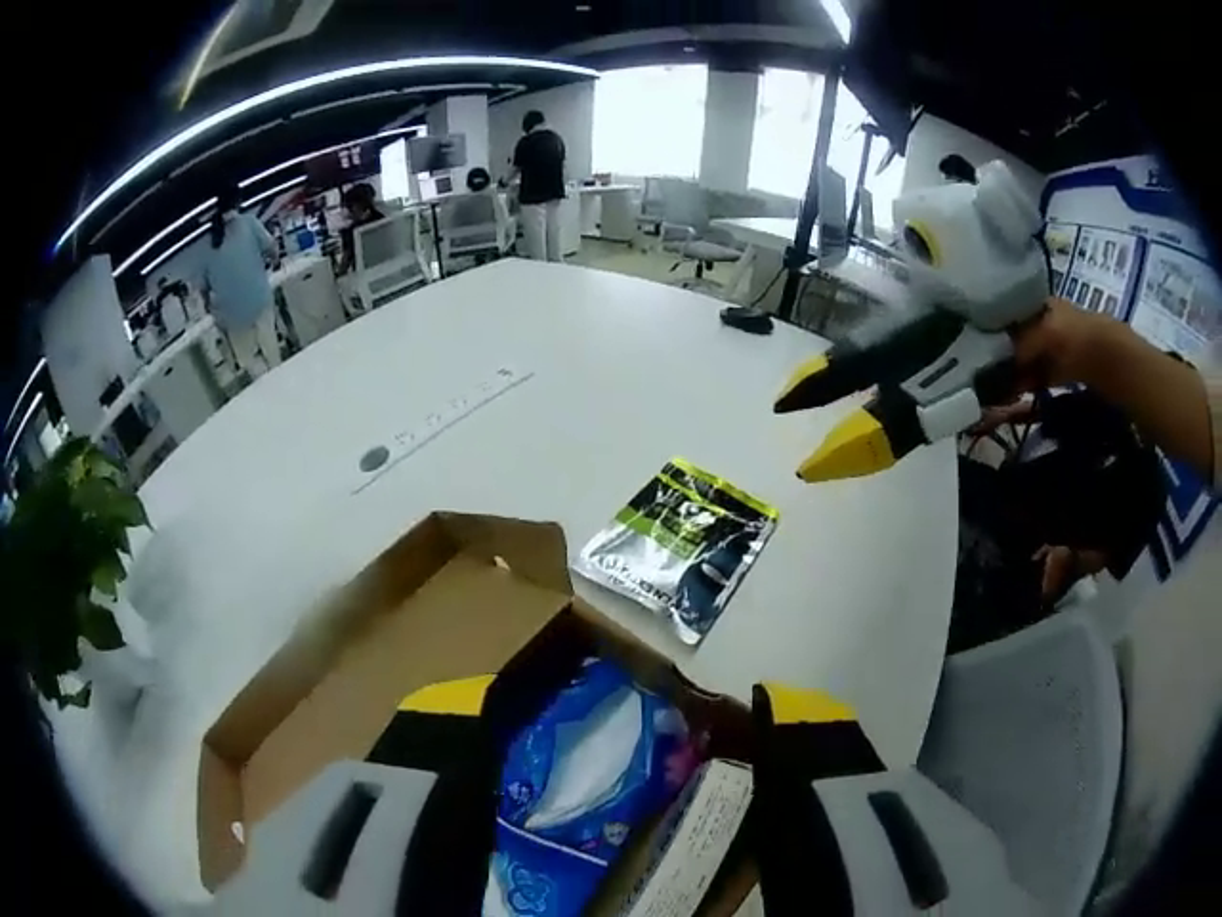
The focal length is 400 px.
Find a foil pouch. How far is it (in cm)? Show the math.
Position in the image: (678, 545)
Edges: (624, 506), (740, 583)
Apparent size = sqrt((740 - 624)^2 + (583 - 506)^2) = 139 px
Real size: about 12.0 cm
Distance from the camera = focal length * real size / apparent size = 400 * 12.0 / 139 = 34.5 cm
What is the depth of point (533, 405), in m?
0.46
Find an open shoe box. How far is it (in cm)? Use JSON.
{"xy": [401, 660], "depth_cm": 21.1}
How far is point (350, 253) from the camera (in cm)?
161.0
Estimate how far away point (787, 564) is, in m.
0.32
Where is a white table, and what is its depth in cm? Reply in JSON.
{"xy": [554, 411], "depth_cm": 45.4}
